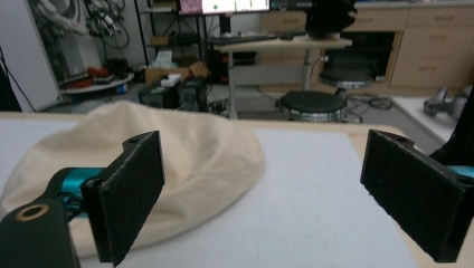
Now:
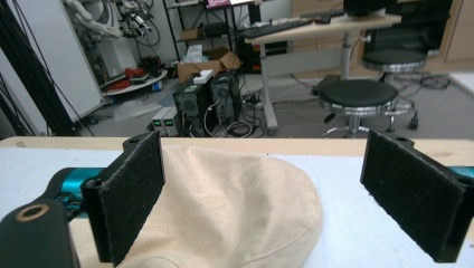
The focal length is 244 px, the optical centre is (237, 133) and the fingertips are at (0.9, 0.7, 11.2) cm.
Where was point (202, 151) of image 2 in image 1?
[164, 112]
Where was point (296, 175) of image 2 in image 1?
[245, 131]
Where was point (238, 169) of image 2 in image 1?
[195, 125]
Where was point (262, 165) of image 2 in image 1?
[216, 121]
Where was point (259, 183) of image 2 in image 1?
[212, 132]
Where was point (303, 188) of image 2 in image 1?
[249, 140]
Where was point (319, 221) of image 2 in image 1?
[260, 164]
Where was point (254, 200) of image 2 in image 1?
[206, 144]
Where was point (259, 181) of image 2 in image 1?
[212, 130]
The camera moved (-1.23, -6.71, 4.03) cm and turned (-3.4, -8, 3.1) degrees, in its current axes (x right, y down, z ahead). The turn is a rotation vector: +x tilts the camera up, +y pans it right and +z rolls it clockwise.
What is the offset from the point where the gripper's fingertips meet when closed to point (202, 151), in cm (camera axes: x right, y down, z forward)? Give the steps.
In image 1: (164, 112)
Lens distortion: small
Without the rotation = (164, 112) rotated by (3.4, 8, -3.1) degrees = (198, 101)
Shift in y = 101 - 151 = -50 px
Pixels from centre = 101 - 133 = -32 px
Depth = (focal length × move down - pixels from centre × move ahead) / shift = (244 × (-6.71) - (-32) × 4.03) / (-50) = (-1637.24 - (-128.96)) / (-50) = -1508.28 / (-50) = 30.2 cm
Right of the camera = (x - centre x) × depth / focal length = (202 - 237) × 30.2 / 244 = -4.3 cm
Down from the camera = (y - centre y) × depth / focal length = (151 - 133) × 30.2 / 244 = 2.2 cm
Offset = (right, down, depth) - fingertips = (-4.3, 2.2, 30.2) - (0.9, 0.7, 11.2) = (-5.2, 1.5, 19.0) cm
Between the fingers? no
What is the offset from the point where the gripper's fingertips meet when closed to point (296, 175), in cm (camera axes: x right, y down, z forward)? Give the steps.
In image 1: (245, 131)
Lens distortion: small
Without the rotation = (245, 131) rotated by (3.4, 8, -3.1) degrees = (279, 115)
Shift in y = 115 - 175 = -60 px
Pixels from centre = 115 - 133 = -18 px
Depth = (focal length × move down - pixels from centre × move ahead) / shift = (244 × (-6.71) - (-18) × 4.03) / (-60) = (-1637.24 - (-72.54)) / (-60) = -1564.7 / (-60) = 26.1 cm
Right of the camera = (x - centre x) × depth / focal length = (296 - 237) × 26.1 / 244 = 6.3 cm
Down from the camera = (y - centre y) × depth / focal length = (175 - 133) × 26.1 / 244 = 4.5 cm
Offset = (right, down, depth) - fingertips = (6.3, 4.5, 26.1) - (0.9, 0.7, 11.2) = (5.4, 3.8, 14.9) cm
Between the fingers? no
